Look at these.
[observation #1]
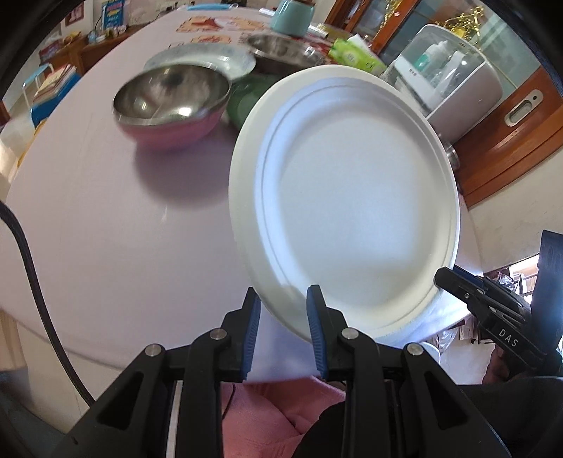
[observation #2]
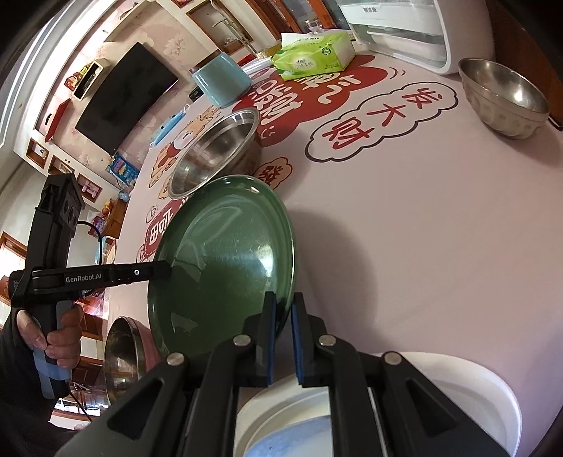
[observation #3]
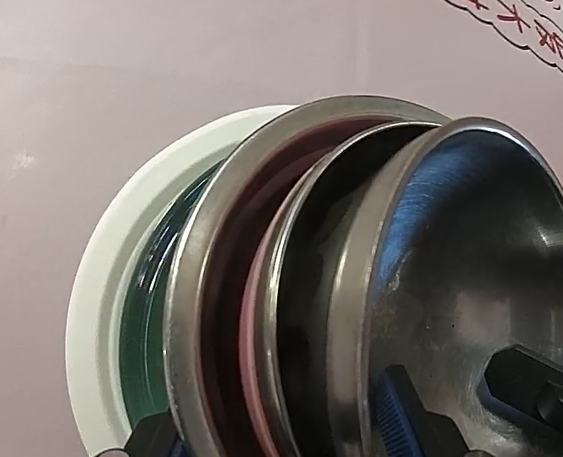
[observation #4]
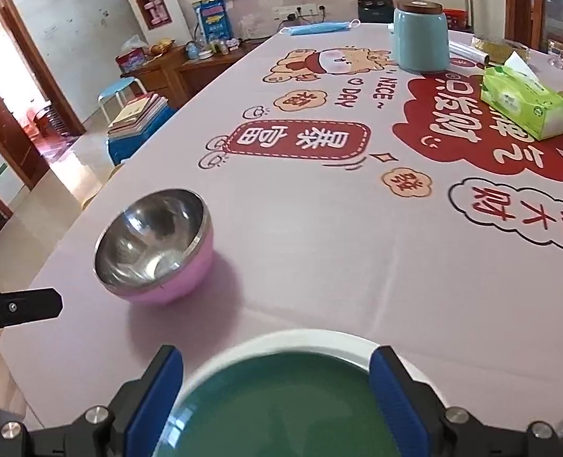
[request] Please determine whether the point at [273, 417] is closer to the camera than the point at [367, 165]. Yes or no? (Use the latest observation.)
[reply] yes
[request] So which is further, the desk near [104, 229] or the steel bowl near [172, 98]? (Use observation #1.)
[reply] steel bowl
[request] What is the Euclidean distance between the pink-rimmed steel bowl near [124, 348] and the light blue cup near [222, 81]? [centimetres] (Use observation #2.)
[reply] 52.8
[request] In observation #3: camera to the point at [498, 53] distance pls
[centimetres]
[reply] 30.7
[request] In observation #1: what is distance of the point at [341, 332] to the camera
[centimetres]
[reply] 7.8
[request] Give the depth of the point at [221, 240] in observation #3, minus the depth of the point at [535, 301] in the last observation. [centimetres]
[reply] -12.2
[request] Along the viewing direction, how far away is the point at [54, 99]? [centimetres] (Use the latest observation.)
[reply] 261.9
